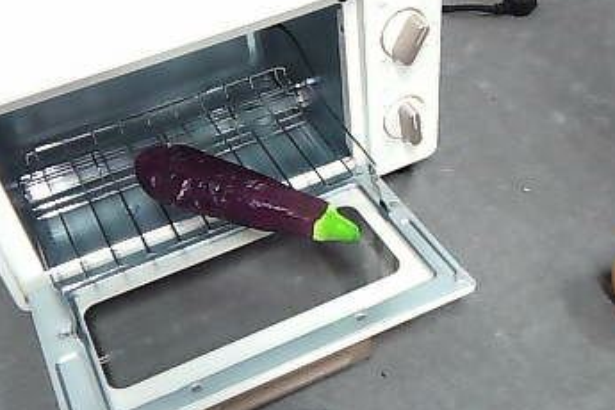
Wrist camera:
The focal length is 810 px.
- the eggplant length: 170 mm
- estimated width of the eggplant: 39 mm
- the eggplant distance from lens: 574 mm
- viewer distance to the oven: 515 mm
